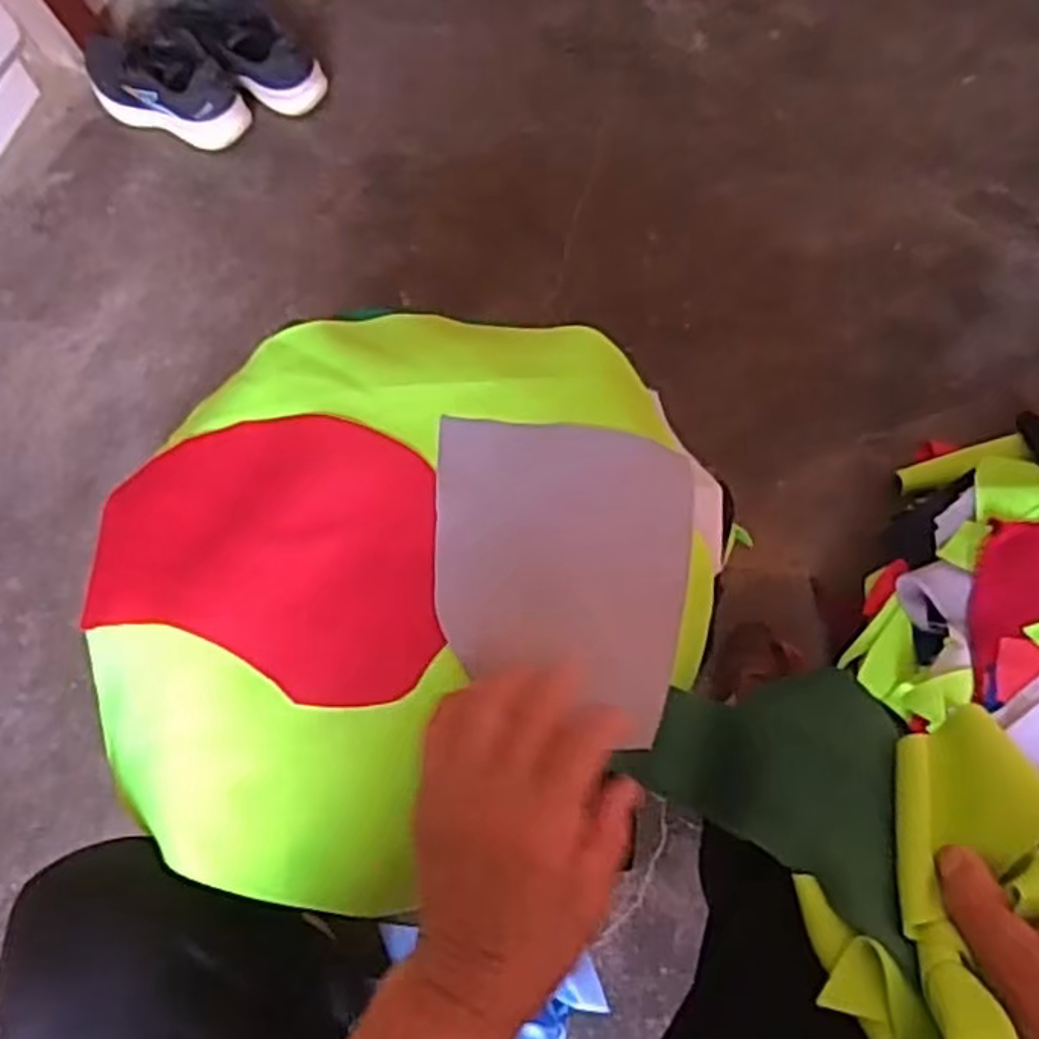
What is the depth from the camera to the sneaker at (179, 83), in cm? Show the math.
Edge pixels: (85, 58), (252, 113)
Real span parallel to the image plane ≈ 23.1 cm
Span in pixels = √((252 − 85)² + (113 − 58)²) = 176 px
Focal length ≈ 910 px
Distance = focal length × real span ÷ span in pixels = 910 × 23.1 ÷ 176 = 119.4 cm
